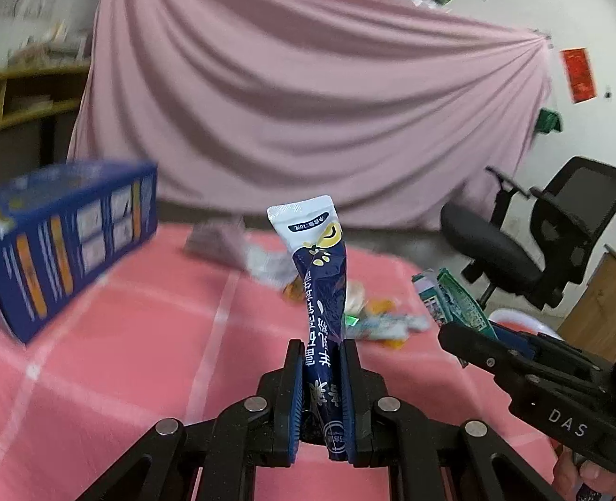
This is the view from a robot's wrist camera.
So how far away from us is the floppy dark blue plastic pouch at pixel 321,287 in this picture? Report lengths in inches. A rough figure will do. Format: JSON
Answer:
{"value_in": 5}
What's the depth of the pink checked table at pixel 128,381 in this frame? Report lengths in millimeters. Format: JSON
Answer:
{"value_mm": 131}
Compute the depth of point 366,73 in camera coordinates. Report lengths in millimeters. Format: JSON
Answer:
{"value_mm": 874}
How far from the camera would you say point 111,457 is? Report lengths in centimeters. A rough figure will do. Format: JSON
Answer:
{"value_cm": 9}
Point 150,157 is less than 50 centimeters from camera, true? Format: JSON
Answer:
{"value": false}
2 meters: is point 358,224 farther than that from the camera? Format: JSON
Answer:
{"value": false}
